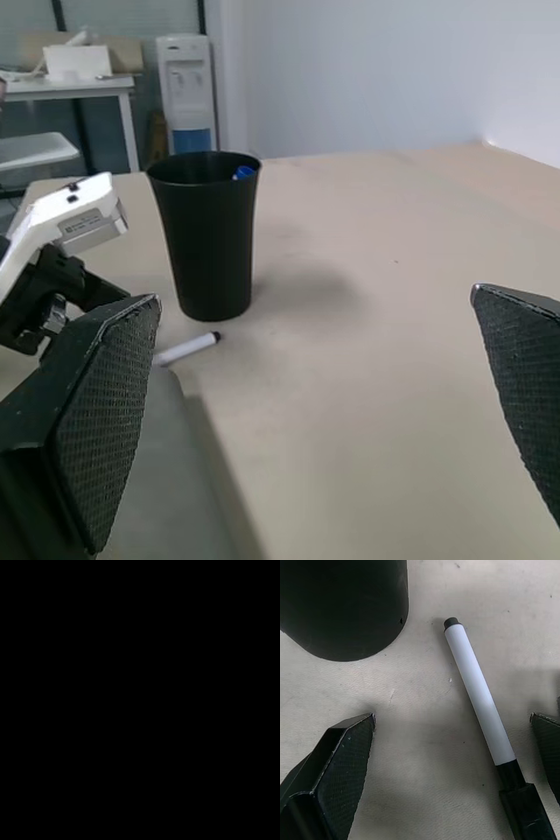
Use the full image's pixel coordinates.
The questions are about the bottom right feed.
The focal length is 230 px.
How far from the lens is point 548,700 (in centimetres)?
10.6

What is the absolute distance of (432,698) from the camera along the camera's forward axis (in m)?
0.11

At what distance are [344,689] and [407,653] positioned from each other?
36mm

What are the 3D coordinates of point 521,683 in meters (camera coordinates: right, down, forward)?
(0.049, -0.008, 0.110)

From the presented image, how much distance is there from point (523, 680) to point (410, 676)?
0.183 feet

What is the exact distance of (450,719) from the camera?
10.5 cm

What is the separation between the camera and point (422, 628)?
0.403 ft

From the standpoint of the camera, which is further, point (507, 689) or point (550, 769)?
point (507, 689)

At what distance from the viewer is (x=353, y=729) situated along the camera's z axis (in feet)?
0.26

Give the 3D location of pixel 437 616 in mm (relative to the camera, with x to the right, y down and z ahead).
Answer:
(9, -45, 125)

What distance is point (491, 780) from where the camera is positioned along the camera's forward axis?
95 millimetres

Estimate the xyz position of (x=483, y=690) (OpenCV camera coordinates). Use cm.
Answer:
(2.8, -0.4, 10.0)

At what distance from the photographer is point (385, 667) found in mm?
117

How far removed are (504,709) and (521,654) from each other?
0.107ft

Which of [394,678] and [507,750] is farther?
[394,678]

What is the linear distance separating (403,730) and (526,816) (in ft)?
0.20

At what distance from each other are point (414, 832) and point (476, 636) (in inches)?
3.81

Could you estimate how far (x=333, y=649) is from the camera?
0.11 meters

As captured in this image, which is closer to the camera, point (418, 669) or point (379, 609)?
point (379, 609)

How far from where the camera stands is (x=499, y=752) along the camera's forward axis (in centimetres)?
9.1

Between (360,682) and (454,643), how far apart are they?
0.05 meters
